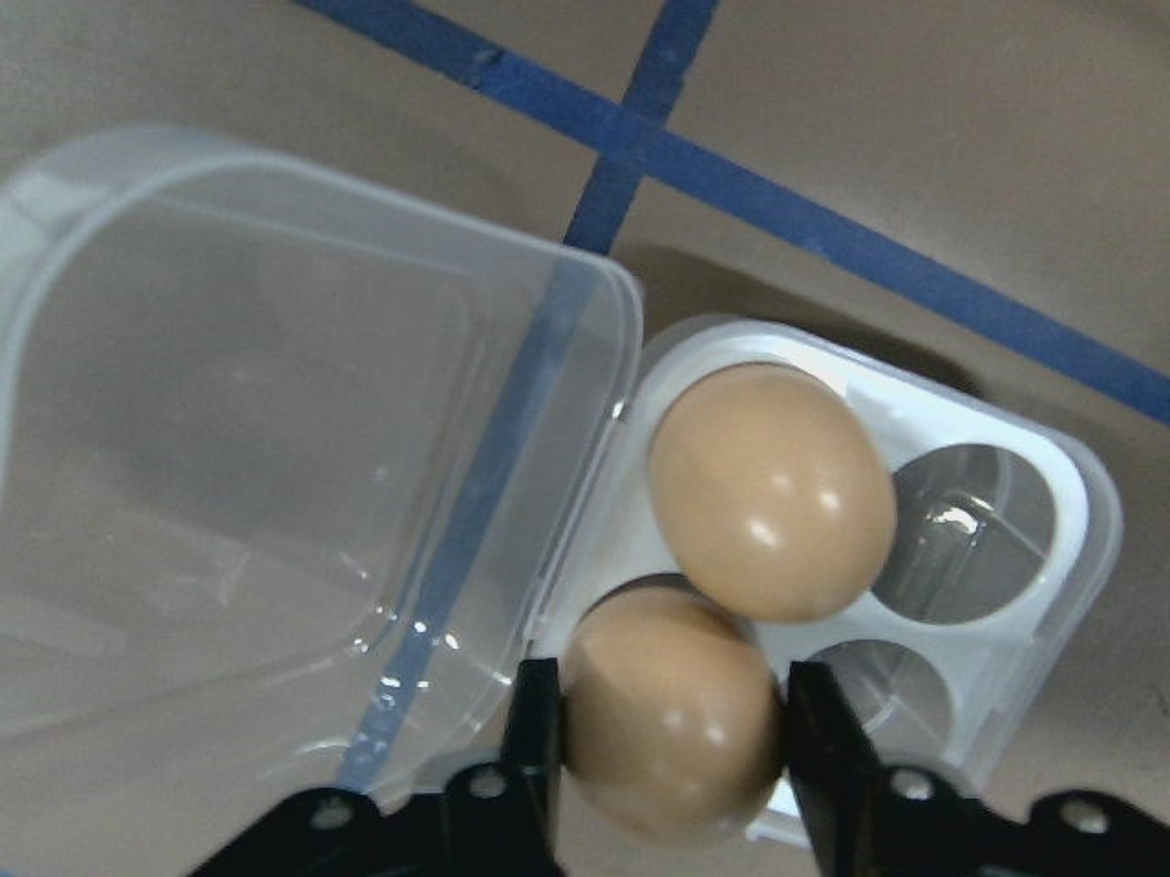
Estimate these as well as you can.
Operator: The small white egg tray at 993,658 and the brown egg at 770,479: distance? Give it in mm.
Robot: 79 millimeters
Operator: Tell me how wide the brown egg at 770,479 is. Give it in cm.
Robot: 3.8 centimeters
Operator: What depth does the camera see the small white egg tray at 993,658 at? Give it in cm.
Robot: 17.7 centimeters
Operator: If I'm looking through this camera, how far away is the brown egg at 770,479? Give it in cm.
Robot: 13.7 centimeters
